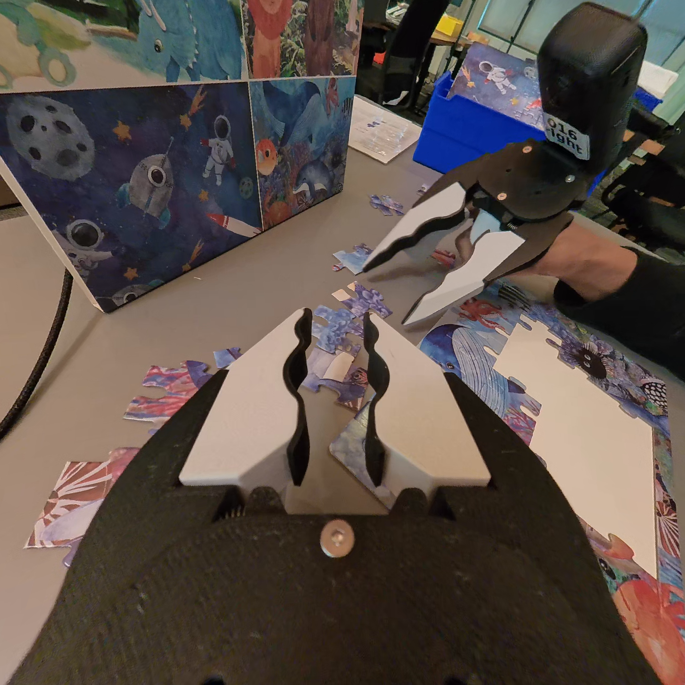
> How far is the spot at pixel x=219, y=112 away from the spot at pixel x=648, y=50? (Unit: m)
7.328 m
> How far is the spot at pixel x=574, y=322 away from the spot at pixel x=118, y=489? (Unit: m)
0.409 m
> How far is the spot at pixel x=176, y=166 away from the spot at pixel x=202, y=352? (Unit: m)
0.120 m
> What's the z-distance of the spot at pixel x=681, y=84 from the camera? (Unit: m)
4.137 m
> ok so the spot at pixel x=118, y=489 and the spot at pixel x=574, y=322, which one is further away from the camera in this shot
The spot at pixel x=574, y=322
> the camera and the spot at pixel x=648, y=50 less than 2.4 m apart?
No
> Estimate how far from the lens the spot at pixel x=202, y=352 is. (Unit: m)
0.189 m
